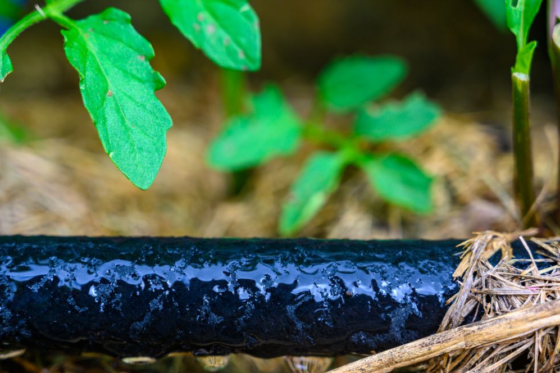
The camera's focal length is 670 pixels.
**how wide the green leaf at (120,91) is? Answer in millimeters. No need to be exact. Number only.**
13

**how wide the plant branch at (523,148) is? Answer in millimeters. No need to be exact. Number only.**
3

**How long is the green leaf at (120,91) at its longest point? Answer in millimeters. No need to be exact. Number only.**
28

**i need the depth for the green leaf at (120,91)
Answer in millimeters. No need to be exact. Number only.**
105

